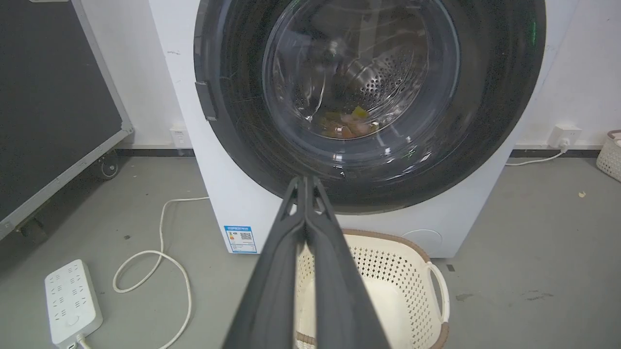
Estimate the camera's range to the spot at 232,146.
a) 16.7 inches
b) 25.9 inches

a)

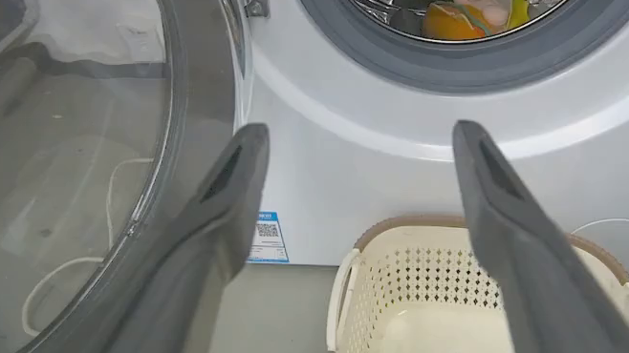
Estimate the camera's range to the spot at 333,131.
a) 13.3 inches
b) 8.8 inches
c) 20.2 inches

c)

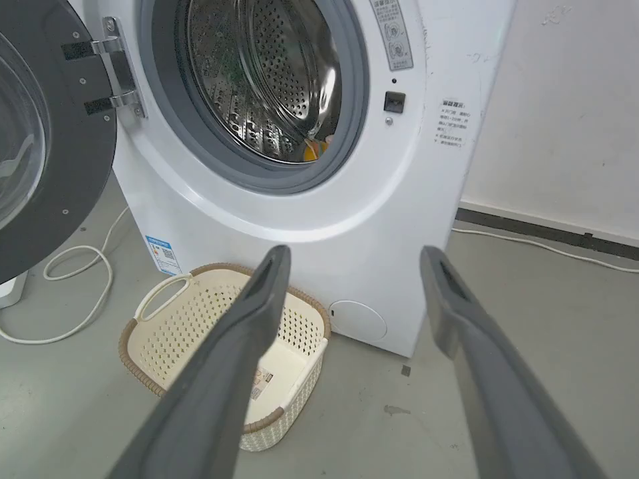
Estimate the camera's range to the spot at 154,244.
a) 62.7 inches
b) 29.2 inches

b)

